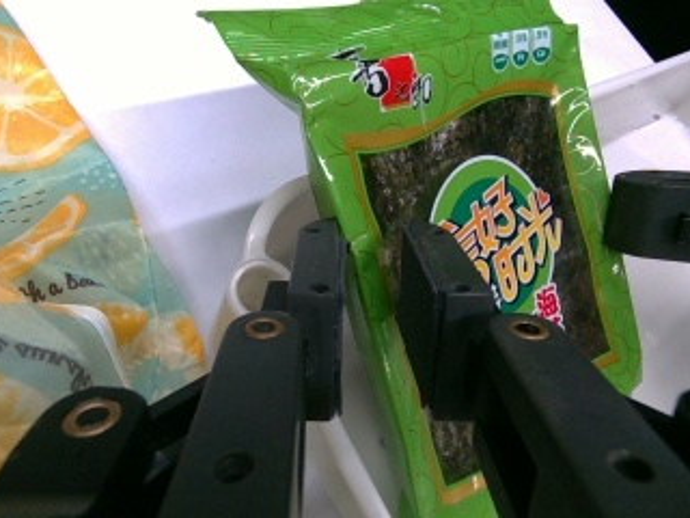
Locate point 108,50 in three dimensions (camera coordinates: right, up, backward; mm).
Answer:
(-83, 73, -162)

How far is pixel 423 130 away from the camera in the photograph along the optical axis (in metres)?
0.12

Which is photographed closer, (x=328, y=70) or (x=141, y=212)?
(x=328, y=70)

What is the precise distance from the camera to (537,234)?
0.14 meters

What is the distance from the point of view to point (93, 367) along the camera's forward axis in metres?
0.09

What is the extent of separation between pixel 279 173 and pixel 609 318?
122 millimetres

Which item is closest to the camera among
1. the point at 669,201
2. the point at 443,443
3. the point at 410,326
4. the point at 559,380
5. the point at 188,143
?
the point at 559,380

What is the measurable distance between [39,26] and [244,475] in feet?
0.57

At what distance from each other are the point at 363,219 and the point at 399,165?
0.074ft

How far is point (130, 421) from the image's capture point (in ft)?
0.19

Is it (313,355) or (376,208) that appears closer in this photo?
(313,355)

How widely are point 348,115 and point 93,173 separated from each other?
0.276 ft

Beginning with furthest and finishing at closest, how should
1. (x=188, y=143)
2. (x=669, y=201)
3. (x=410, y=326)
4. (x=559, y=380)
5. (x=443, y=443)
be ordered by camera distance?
(x=188, y=143)
(x=669, y=201)
(x=443, y=443)
(x=410, y=326)
(x=559, y=380)

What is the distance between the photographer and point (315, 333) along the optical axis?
0.248 ft

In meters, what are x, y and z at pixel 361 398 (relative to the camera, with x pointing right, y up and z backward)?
(0.005, -0.040, -0.135)

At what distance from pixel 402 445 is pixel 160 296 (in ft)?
0.24

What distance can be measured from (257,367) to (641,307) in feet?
0.67

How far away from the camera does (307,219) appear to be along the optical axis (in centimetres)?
11.5

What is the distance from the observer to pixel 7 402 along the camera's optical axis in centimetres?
7.0

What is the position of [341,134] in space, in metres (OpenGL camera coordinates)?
(-0.001, 0.025, -0.093)

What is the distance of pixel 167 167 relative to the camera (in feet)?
0.50

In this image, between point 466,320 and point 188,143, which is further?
point 188,143

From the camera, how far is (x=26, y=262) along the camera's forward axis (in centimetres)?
11.1
